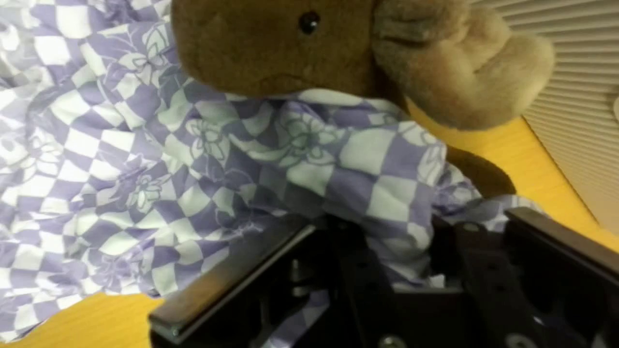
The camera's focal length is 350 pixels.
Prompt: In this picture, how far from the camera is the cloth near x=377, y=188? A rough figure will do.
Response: 0.12 m.

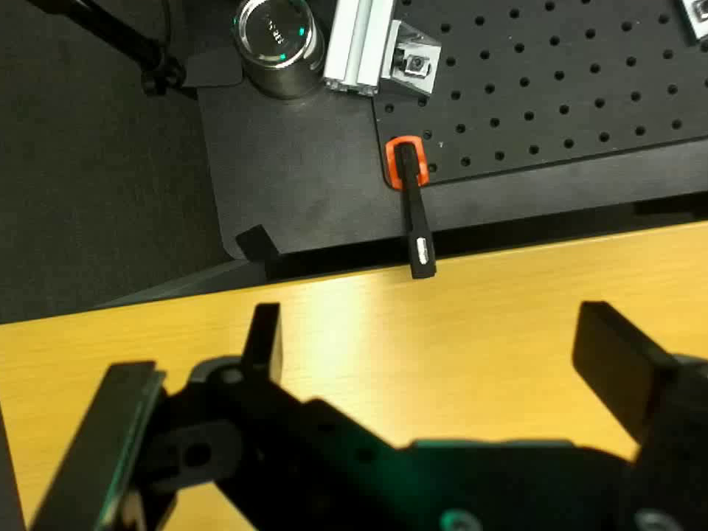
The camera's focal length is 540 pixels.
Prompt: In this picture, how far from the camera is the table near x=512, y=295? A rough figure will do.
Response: 0.44 m.

